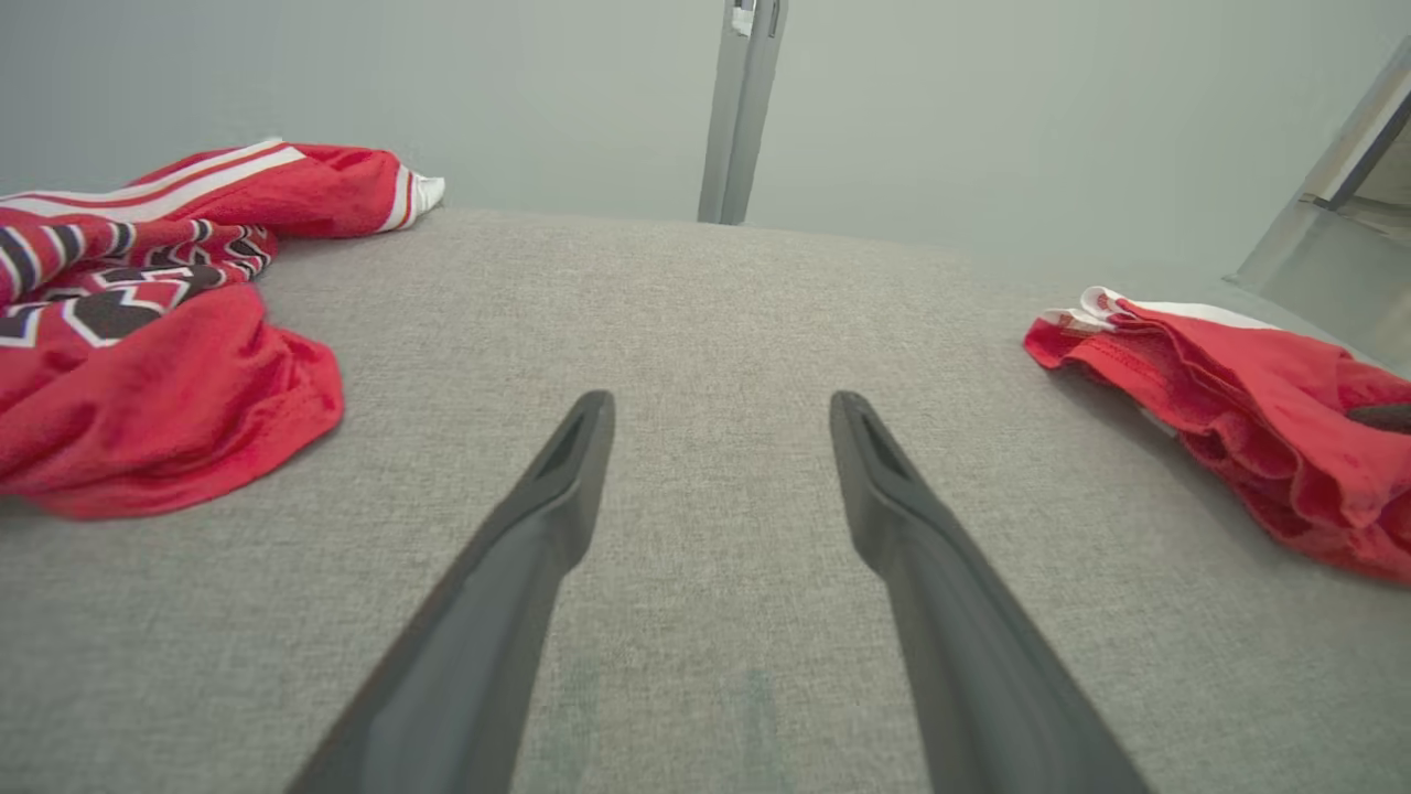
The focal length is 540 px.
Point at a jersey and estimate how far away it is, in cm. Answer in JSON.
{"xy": [142, 330], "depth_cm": 17.1}
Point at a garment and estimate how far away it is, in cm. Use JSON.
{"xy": [1235, 397], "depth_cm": 21.9}
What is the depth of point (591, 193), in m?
0.689
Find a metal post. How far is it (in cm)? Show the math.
Pixel: (742, 109)
Edges: (711, 106), (766, 114)
Size in the image = √((766 − 711)² + (114 − 106)²) = 56 px
Real size ≈ 7.2 cm
Distance from the camera = focal length × real size / size in the image = 540 × 7.2 / 56 = 69.4 cm
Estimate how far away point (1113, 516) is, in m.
0.215
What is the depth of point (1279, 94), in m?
0.745
